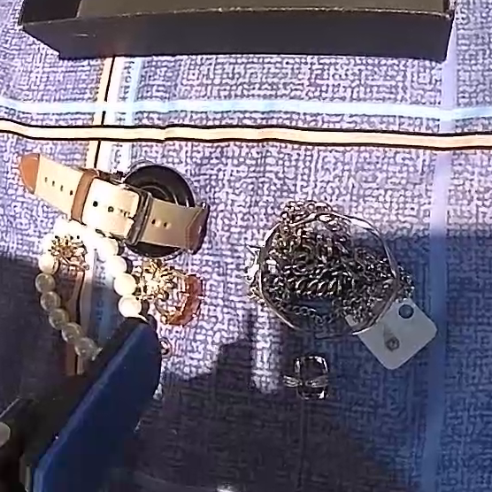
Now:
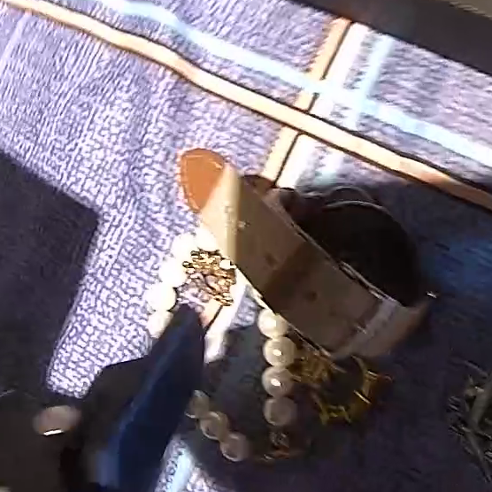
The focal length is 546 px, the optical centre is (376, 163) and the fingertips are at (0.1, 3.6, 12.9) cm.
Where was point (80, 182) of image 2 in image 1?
out of view
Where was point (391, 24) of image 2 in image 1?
[137, 47]
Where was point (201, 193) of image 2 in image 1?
[32, 177]
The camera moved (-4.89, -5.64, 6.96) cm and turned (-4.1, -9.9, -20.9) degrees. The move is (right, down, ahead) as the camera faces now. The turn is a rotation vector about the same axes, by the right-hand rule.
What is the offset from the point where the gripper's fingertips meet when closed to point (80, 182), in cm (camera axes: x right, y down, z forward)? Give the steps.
In image 1: out of view, so can't triangulate
Depth ≈ 18.5 cm
Right of the camera ≈ -11.3 cm
Down from the camera ≈ 0.7 cm
From the fingertips = (right, down, depth) - fingertips = (-11.3, 0.7, 18.5) - (0.1, 3.6, 12.9) = (-11.4, -2.9, 5.6) cm
Between the fingers? no
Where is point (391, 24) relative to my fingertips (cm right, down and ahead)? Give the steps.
In image 1: (137, 47)
Lens distortion: too large to triangulate
Depth ≈ 17.4 cm
Right of the camera ≈ 0.5 cm
Down from the camera ≈ -4.6 cm
From the fingertips = (right, down, depth) - fingertips = (0.5, -4.6, 17.4) - (0.1, 3.6, 12.9) = (0.4, -8.2, 4.5) cm
Between the fingers? no
